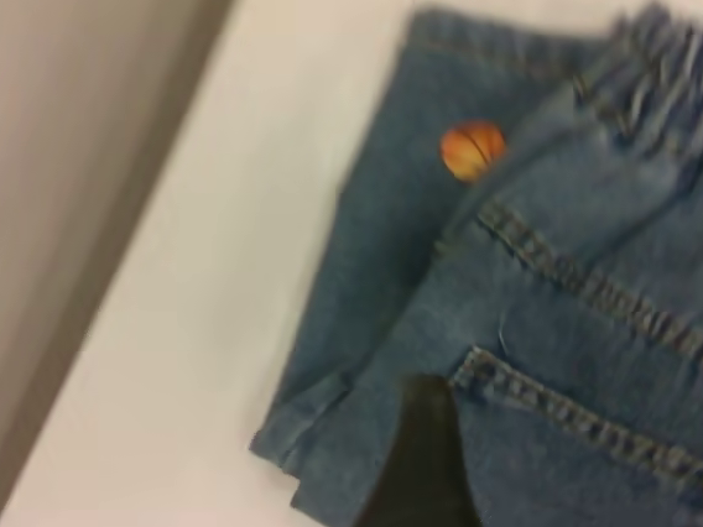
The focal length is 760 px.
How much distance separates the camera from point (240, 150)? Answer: 0.366 meters
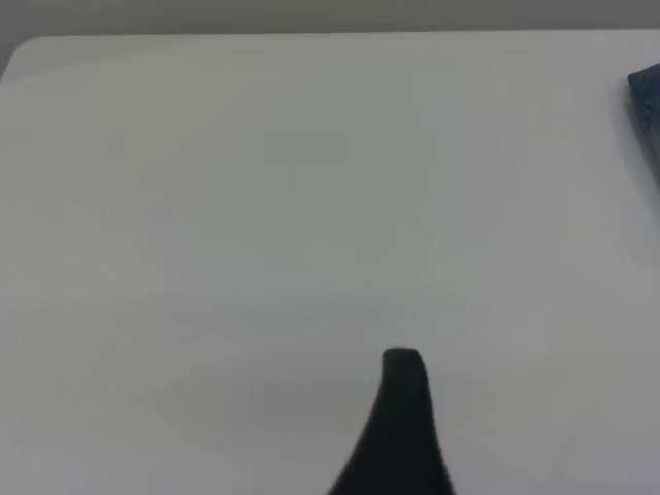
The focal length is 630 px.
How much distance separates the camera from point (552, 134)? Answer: 0.622 meters
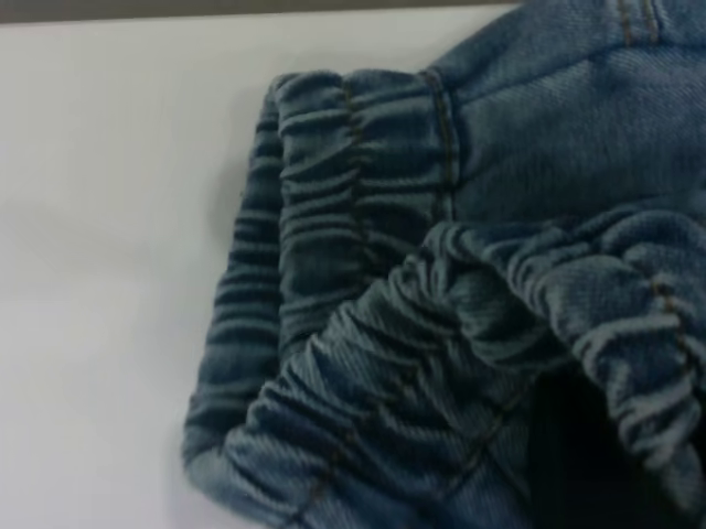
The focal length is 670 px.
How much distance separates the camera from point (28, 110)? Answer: 0.178 meters
